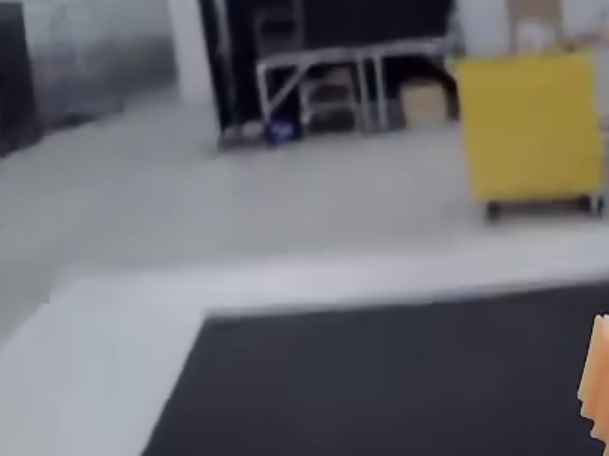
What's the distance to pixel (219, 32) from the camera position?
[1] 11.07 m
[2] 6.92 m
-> [2]
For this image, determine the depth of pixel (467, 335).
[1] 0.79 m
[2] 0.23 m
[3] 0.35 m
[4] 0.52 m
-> [1]
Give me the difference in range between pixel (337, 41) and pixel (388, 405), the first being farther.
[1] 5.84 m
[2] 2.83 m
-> [1]
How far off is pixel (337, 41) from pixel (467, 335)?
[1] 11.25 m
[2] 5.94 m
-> [2]
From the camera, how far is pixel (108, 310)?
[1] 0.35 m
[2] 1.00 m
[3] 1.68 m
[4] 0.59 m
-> [2]
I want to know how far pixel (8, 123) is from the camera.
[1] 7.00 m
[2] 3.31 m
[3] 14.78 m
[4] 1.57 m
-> [1]
